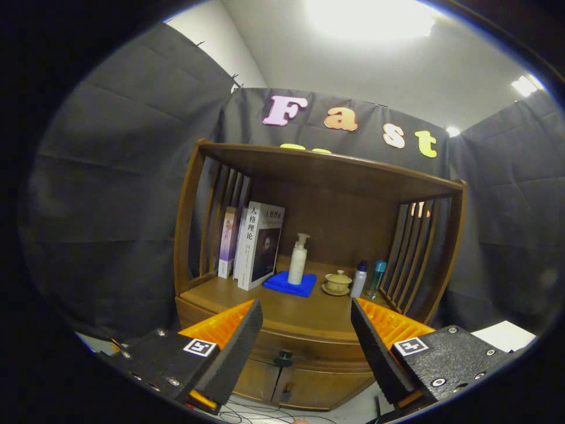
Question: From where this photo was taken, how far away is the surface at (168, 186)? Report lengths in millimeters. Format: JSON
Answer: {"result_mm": 887}

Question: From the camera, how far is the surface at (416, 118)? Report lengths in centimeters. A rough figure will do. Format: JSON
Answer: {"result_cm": 107}

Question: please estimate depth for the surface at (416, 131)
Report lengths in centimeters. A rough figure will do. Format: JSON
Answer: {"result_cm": 106}

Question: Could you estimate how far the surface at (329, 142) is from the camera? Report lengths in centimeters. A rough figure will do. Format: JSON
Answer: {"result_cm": 112}

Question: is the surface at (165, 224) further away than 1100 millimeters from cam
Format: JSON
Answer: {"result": false}

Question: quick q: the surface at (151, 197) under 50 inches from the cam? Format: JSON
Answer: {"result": true}

